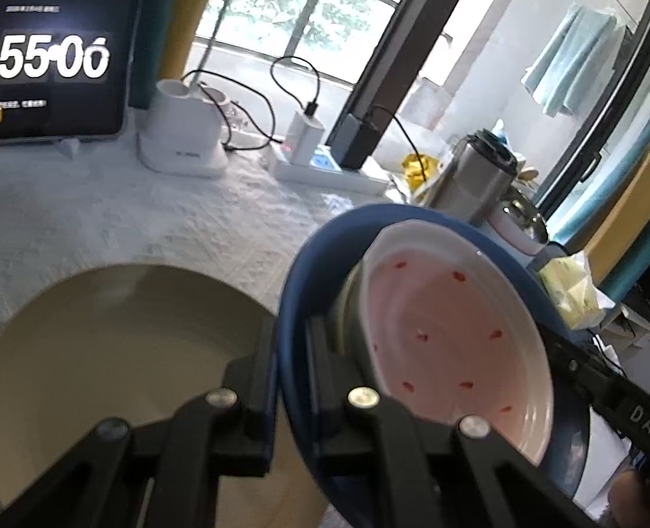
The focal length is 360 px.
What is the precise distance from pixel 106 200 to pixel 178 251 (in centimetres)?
8.5

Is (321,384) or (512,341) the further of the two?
(512,341)

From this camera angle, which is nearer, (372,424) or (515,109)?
(372,424)

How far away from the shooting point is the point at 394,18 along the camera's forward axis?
0.506m

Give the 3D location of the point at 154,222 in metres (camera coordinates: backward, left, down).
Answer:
(-0.285, 0.148, -0.035)

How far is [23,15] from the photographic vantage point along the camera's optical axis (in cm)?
18.5

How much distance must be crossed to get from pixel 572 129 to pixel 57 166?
214.3 cm

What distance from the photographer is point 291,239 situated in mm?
359

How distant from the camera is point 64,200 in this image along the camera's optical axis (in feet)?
0.800

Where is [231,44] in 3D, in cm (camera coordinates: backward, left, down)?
(-166.4, 49.8, -121.7)

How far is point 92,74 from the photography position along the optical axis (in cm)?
26.9

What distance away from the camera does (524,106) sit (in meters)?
2.096

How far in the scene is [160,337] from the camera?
0.204 meters

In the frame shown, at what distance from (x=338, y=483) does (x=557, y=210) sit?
1.445 m

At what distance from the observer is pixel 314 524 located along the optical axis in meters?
0.146

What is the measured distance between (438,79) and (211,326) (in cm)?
239.8

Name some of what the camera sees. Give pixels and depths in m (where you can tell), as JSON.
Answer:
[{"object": "pink strawberry-pattern dish", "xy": [457, 337], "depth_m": 0.170}, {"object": "tablet clock", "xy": [26, 63], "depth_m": 0.212}, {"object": "beige plate", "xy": [108, 360], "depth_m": 0.180}, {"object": "blue bowl", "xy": [300, 313]}]

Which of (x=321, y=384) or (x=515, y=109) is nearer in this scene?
(x=321, y=384)
